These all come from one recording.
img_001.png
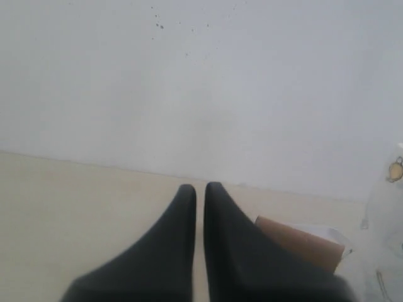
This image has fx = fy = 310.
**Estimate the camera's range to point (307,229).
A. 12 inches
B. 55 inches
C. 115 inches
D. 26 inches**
D.

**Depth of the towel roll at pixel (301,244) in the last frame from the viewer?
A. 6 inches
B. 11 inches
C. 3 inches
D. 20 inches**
D.

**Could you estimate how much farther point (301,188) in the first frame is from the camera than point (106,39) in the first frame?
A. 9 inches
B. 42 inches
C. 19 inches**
A.

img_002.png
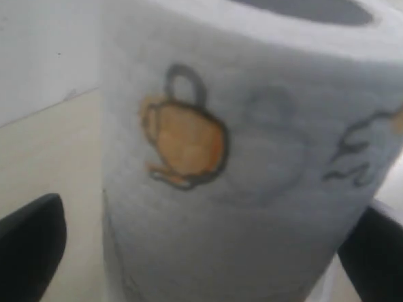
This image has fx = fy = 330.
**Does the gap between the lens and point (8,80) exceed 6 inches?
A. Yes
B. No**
A.

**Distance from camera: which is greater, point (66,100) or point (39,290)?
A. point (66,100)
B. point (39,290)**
A.

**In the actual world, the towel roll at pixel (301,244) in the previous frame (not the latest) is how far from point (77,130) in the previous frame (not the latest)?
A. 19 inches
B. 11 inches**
A.

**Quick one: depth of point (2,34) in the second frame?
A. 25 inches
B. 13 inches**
B.

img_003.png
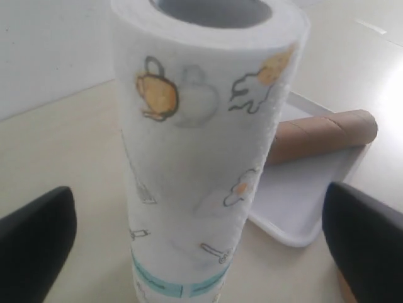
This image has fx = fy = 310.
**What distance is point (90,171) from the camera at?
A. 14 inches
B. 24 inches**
A.

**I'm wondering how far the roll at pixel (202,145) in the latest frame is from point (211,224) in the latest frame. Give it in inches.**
2 inches.

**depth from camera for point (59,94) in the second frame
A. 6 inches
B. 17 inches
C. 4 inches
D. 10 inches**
B.

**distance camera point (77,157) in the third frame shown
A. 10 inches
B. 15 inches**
B.

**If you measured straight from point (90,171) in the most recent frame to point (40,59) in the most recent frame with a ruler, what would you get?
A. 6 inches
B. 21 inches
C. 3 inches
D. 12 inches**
A.

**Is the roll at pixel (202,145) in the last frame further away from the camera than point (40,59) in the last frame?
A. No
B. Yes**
A.

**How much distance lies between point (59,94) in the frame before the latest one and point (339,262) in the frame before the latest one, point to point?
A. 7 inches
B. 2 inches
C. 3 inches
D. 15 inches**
D.

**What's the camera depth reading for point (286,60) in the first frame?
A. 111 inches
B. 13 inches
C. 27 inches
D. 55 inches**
C.

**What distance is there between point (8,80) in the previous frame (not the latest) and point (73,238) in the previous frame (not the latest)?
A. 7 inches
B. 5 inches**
A.

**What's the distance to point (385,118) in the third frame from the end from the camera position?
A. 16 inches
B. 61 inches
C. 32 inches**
C.

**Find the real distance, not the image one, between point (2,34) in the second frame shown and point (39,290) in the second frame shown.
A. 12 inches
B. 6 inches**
A.

